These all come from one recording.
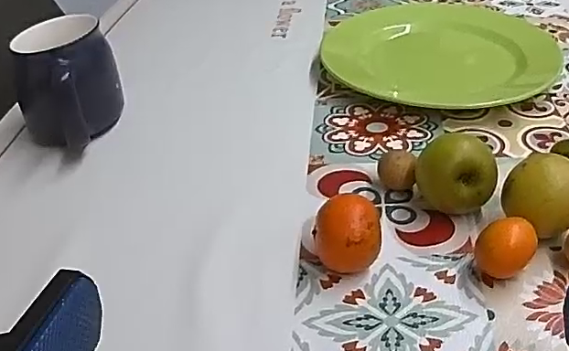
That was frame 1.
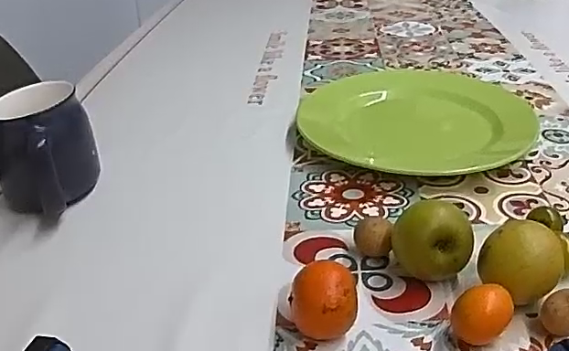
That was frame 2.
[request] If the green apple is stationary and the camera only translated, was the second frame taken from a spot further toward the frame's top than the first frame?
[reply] Yes.
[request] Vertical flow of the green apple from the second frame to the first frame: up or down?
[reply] Up.
